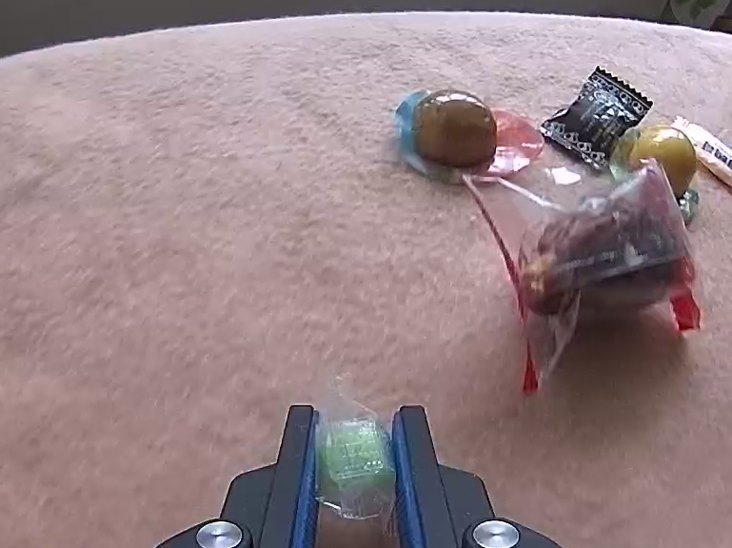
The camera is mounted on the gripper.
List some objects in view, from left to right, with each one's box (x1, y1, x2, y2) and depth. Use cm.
brown round candy: [411, 89, 497, 167], 18.0 cm
clear plastic snack package: [465, 160, 701, 392], 13.7 cm
black candy packet: [541, 67, 653, 170], 20.6 cm
yellow round candy: [613, 125, 699, 197], 18.9 cm

